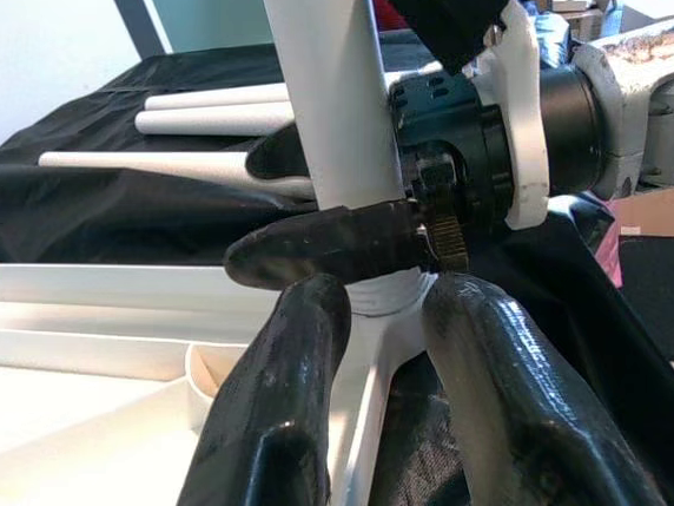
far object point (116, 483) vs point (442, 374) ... point (116, 483)
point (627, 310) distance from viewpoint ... 8.6 inches
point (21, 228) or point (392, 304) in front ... point (392, 304)
